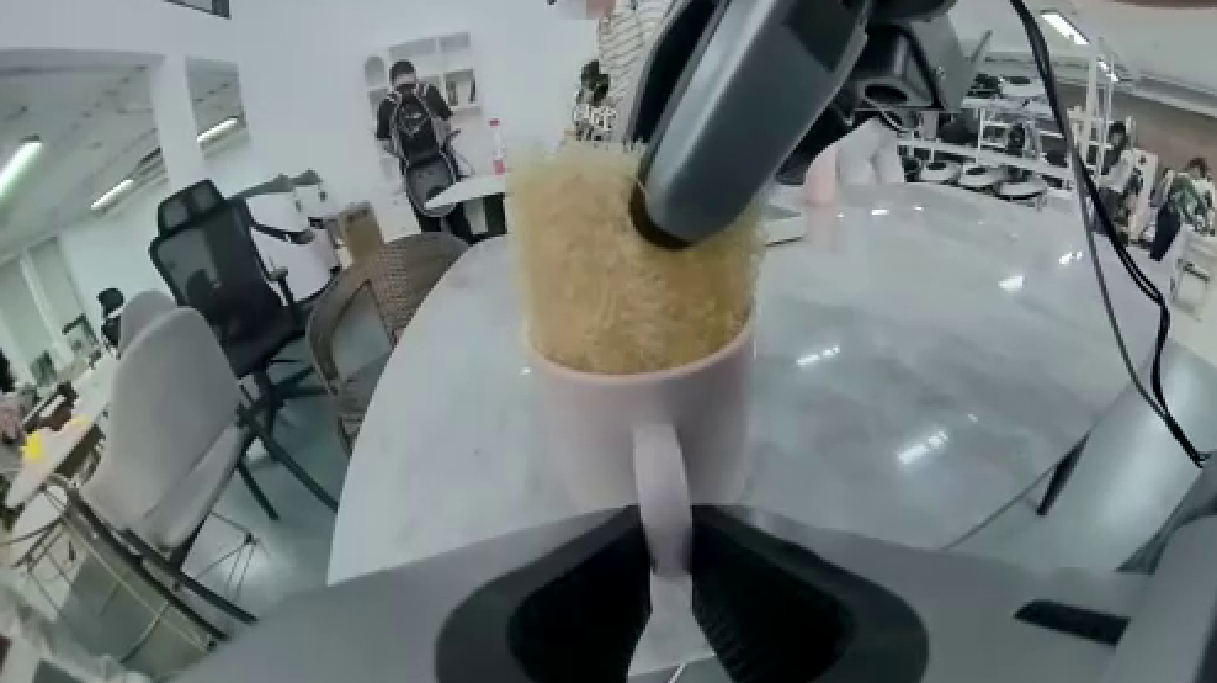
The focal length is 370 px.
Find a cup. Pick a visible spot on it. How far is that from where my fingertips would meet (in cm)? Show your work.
Where the fingertips would meet: pixel (690, 496), depth ≈ 11.0 cm
Cup: pixel (659, 442), depth ≈ 9.0 cm
Ahead = object depth − fingertip depth = 9.0 − 11.0 = -2.0 cm
Right of the fingertips ≈ -1.0 cm
Down from the fingertips ≈ -2.4 cm
Straight-line distance = √(ahead² + right² + down²) = √((-2.0)² + (-1.0)² + (-2.4)²) = 3.3 cm
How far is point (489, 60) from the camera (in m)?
2.520
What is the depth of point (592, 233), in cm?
8.8
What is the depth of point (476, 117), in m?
2.669
